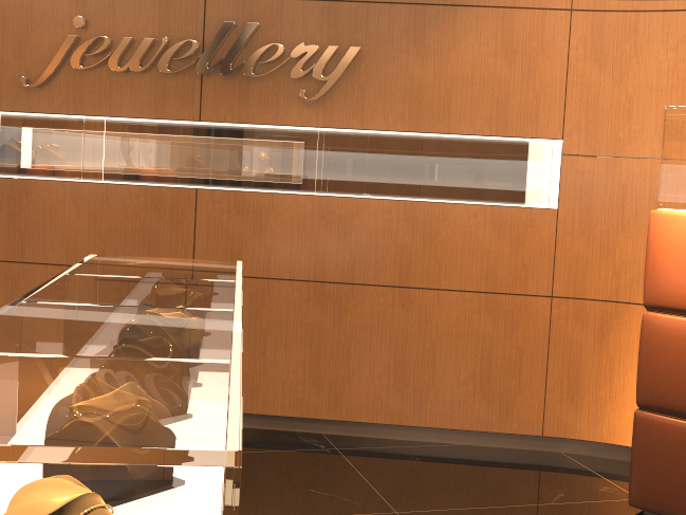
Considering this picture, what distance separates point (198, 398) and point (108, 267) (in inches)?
73.2

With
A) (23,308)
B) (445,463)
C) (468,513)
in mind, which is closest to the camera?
(23,308)

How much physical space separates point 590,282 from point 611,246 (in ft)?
0.79

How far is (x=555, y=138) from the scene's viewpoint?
543cm

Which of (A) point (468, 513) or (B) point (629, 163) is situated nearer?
(A) point (468, 513)

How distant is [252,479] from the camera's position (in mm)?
4855

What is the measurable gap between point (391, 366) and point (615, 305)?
1.35 metres

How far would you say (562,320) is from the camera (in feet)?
18.1

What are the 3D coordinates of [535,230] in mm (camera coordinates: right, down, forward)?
(1125, -162, 5489)

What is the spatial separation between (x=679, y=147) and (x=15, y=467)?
3881mm

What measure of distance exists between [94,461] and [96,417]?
0.49 ft

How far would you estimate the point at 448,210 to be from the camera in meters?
5.52

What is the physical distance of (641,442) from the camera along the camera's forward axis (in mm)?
4616

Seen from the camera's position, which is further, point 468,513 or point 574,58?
point 574,58

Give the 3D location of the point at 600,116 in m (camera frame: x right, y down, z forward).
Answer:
(1.49, -0.81, 5.39)

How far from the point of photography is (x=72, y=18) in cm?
559

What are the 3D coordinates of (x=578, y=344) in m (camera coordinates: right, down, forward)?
(1.38, 0.51, 5.52)

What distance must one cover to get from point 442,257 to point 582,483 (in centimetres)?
147

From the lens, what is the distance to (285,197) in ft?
18.3

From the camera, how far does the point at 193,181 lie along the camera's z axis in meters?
5.63

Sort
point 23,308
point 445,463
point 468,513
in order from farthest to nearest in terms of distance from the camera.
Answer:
point 445,463
point 468,513
point 23,308

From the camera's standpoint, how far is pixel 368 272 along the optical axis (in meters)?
5.59

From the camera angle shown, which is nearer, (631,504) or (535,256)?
(631,504)
